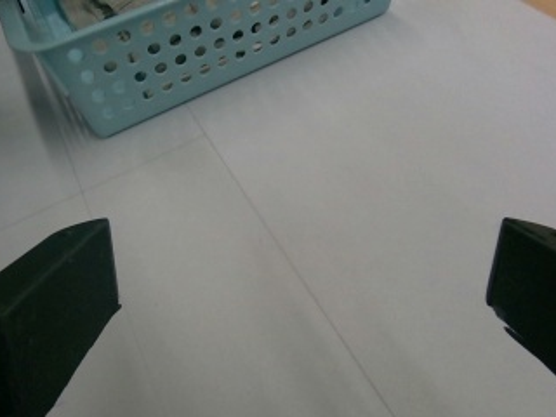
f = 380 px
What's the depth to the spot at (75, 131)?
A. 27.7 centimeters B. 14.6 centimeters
A
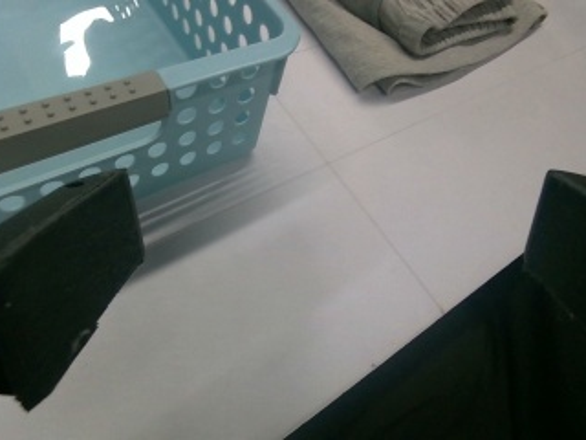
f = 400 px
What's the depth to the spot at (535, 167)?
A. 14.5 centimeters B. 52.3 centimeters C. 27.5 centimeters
C
